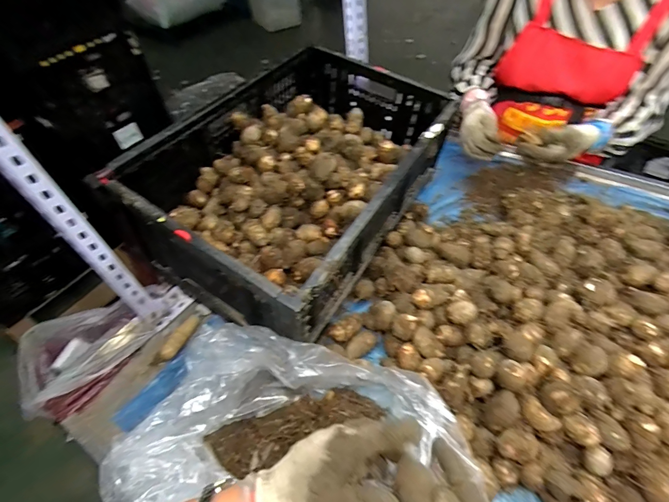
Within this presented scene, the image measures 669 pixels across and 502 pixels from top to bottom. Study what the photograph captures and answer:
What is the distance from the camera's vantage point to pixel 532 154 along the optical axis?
2.433 ft

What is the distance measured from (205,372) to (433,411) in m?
0.333

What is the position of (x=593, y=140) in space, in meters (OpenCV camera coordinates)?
(0.554, -0.236, 0.747)

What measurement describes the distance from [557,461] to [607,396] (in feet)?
0.367

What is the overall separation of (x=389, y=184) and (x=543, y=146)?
40.5 cm

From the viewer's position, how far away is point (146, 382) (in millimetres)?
611

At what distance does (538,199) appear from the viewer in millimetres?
764

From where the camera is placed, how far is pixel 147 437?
17.94 inches

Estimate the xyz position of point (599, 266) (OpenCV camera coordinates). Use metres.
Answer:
(0.476, 0.028, 0.627)

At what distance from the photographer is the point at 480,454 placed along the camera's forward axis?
49.8 centimetres

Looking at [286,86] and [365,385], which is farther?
[286,86]

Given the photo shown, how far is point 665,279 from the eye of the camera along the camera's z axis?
583mm

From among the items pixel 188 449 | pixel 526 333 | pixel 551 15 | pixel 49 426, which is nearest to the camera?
pixel 188 449

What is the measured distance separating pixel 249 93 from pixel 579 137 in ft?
2.298

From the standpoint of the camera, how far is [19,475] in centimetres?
131.0

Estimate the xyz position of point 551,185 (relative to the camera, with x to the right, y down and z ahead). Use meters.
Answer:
(0.534, -0.162, 0.861)

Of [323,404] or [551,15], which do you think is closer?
[323,404]

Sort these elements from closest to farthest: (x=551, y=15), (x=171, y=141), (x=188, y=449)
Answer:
(x=188, y=449) < (x=171, y=141) < (x=551, y=15)

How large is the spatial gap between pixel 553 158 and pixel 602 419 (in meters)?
0.518

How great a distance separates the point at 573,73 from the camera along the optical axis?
0.750 meters

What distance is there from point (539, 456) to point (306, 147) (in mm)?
642

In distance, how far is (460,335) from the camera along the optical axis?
57.1cm

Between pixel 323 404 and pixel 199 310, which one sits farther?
pixel 199 310
